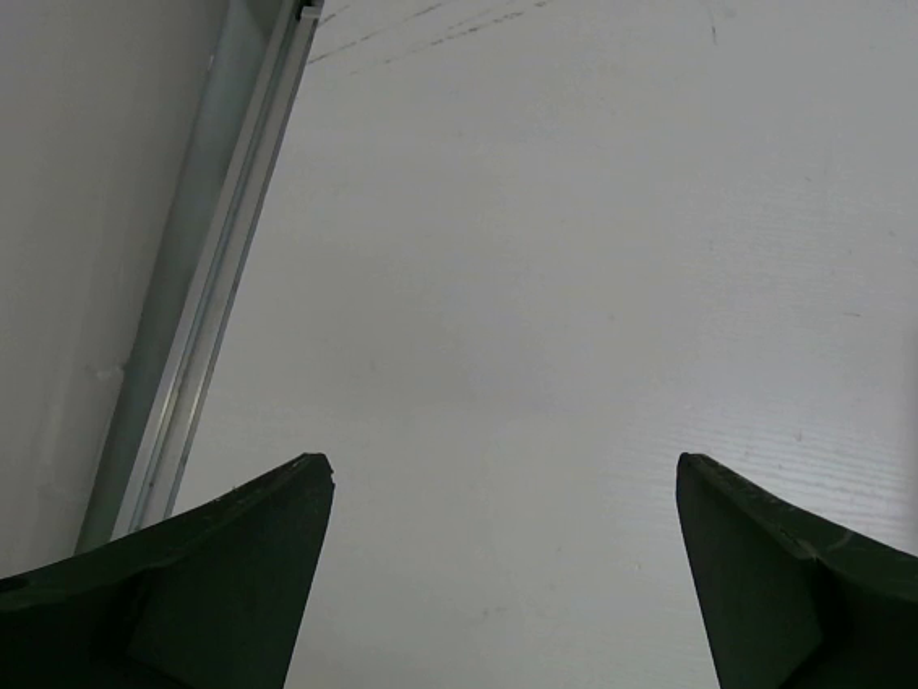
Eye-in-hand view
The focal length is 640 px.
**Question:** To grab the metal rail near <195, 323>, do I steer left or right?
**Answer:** Left.

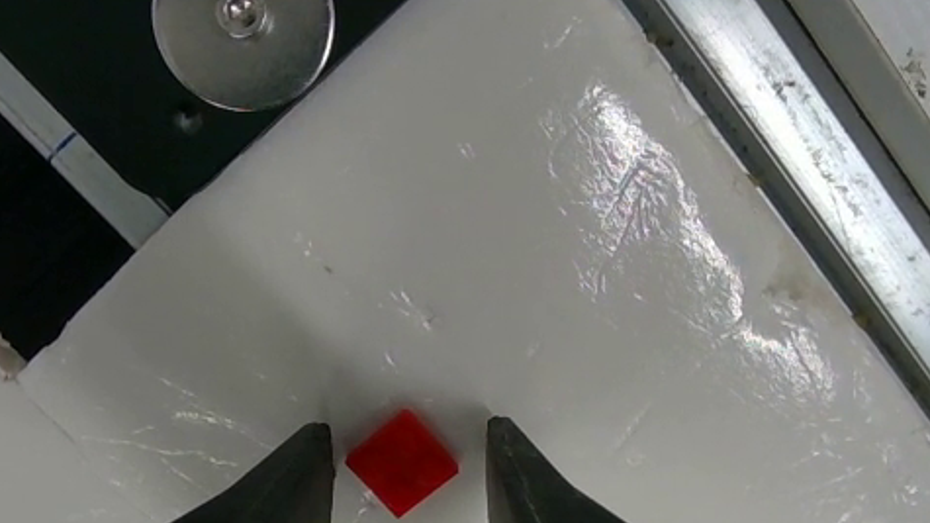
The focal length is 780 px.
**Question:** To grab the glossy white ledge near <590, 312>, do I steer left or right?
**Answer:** Right.

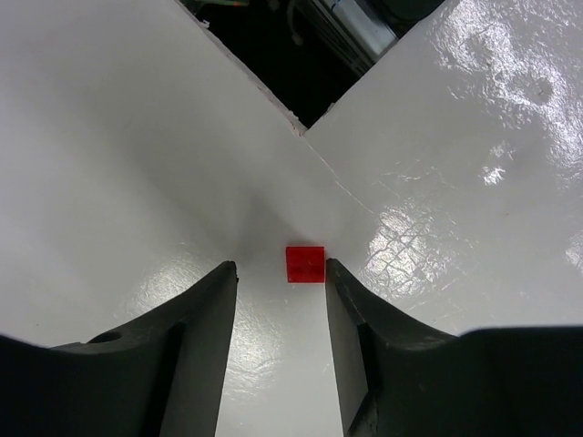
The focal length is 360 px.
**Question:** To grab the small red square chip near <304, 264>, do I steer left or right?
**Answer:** Right.

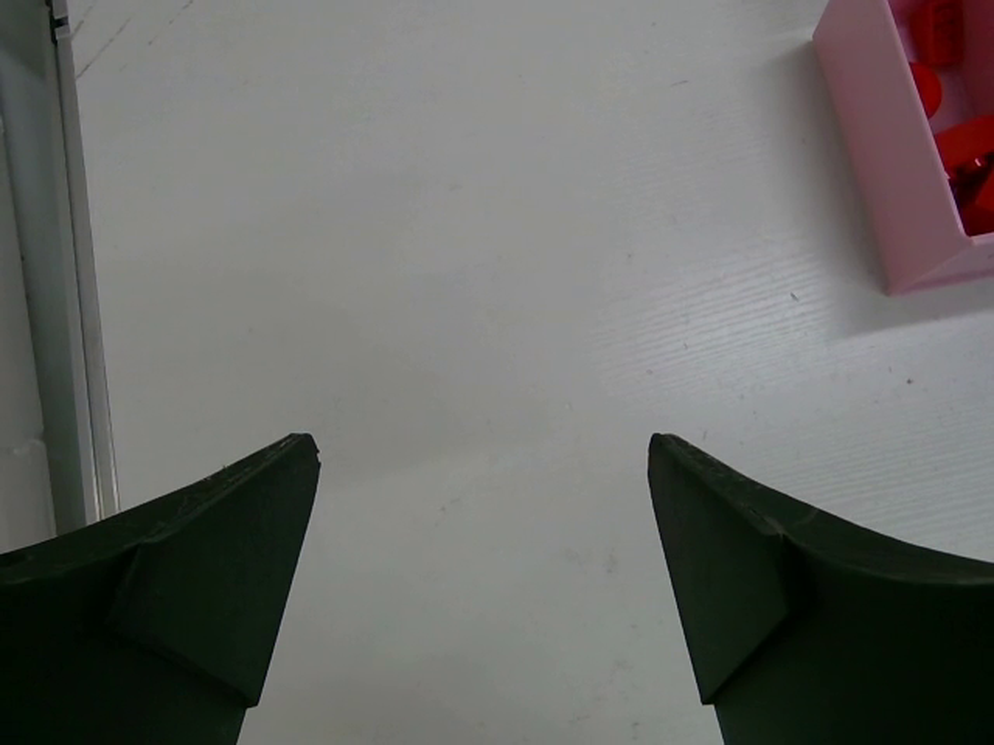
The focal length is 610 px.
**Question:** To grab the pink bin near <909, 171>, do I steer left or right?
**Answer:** Right.

